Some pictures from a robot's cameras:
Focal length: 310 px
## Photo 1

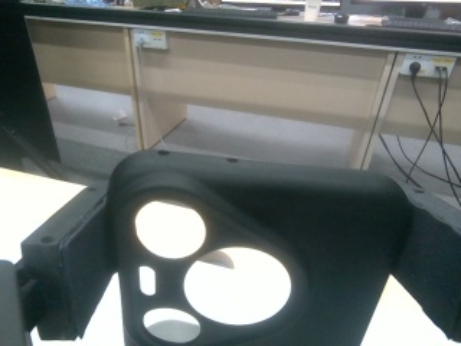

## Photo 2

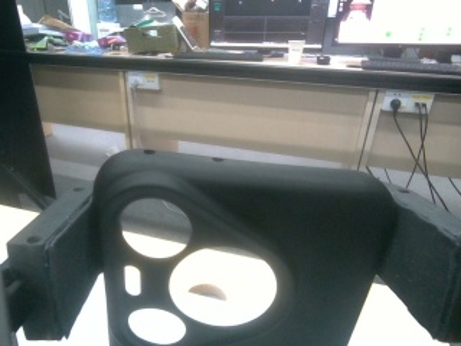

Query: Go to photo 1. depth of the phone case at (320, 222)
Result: around 8.3 cm
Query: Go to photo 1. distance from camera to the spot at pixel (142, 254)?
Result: around 8.6 cm
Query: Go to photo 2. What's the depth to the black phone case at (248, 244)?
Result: around 8.4 cm
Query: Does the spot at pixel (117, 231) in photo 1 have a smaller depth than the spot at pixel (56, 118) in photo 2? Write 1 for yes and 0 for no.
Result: 1
